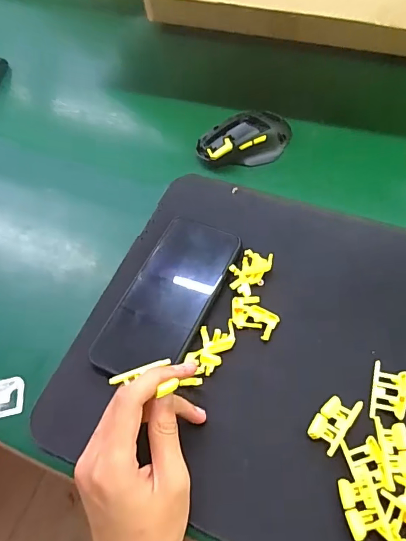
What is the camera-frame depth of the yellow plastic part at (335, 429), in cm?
31.7
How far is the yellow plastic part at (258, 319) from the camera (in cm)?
37.6
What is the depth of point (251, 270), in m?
0.386
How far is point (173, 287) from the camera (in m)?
0.387
